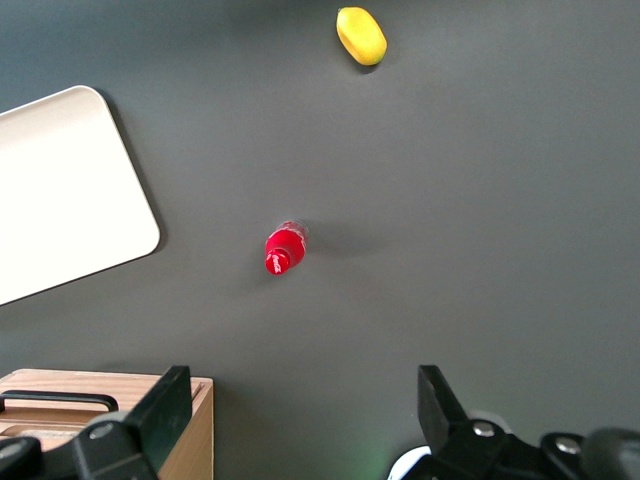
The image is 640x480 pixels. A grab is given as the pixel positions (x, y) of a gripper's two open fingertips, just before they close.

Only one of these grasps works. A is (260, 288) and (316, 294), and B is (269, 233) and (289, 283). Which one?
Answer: B

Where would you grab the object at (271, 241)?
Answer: [[253, 249], [310, 258]]

